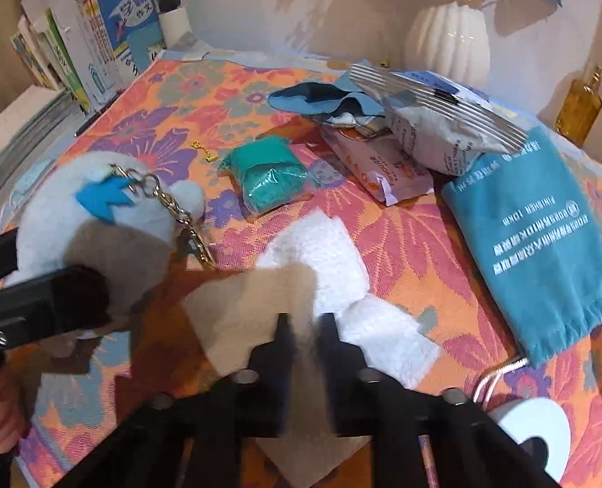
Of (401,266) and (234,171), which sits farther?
(234,171)

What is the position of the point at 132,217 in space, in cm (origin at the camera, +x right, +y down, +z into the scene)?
(-4.9, -0.8, 7.0)

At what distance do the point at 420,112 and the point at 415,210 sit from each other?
0.229ft

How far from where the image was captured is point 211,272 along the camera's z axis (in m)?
0.147

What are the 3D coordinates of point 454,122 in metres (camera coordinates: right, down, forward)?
(0.065, -0.053, 0.097)

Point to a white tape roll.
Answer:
[532, 432]

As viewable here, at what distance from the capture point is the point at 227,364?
0.118 m

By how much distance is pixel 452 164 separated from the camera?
0.415 feet

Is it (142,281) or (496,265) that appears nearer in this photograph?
(142,281)

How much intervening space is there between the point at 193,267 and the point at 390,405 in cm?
12.5

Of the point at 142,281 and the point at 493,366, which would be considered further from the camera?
the point at 493,366

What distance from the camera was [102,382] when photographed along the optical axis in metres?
0.112

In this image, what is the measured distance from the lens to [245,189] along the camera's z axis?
0.508ft

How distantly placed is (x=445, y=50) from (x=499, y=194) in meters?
0.161

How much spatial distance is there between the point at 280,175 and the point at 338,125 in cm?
5.9

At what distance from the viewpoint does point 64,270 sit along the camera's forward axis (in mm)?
54

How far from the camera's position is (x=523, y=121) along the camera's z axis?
238 millimetres

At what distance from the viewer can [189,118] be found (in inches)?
9.56

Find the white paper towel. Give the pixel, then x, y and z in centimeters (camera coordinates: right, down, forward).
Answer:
(316,257), at (0.8, 0.7, 14.2)
